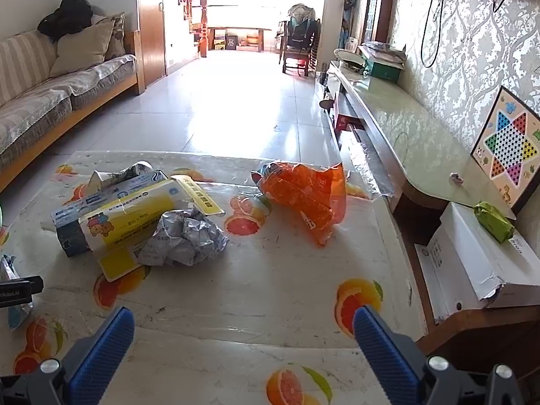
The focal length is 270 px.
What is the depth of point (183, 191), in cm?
28.0
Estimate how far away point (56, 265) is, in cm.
25.6
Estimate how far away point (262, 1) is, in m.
3.130
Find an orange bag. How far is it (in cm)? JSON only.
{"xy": [315, 194], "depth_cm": 30.3}
